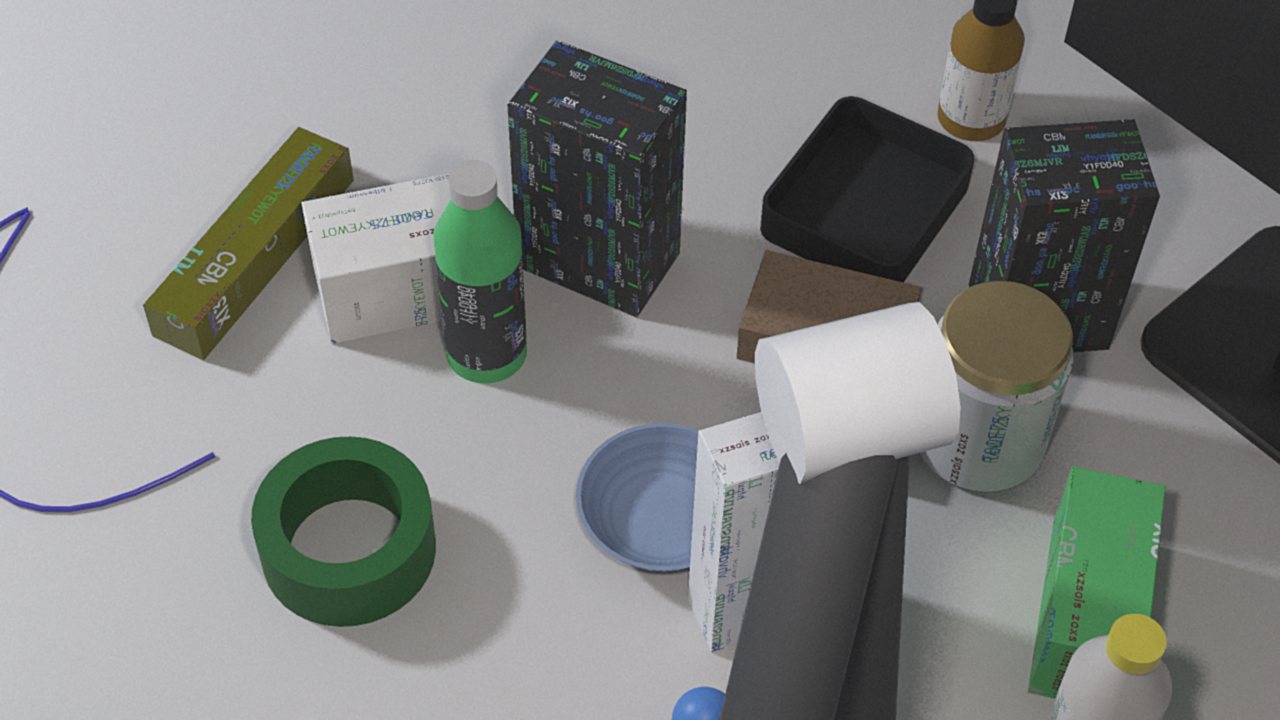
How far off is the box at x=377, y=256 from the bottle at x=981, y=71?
0.46 m
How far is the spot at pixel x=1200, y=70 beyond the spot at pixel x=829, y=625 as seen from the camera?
0.45 m
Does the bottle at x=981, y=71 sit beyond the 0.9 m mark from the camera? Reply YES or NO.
YES
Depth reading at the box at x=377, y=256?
1.36 m
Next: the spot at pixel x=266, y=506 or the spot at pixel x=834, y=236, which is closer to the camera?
the spot at pixel x=266, y=506
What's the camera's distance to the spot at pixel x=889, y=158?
1.51 m
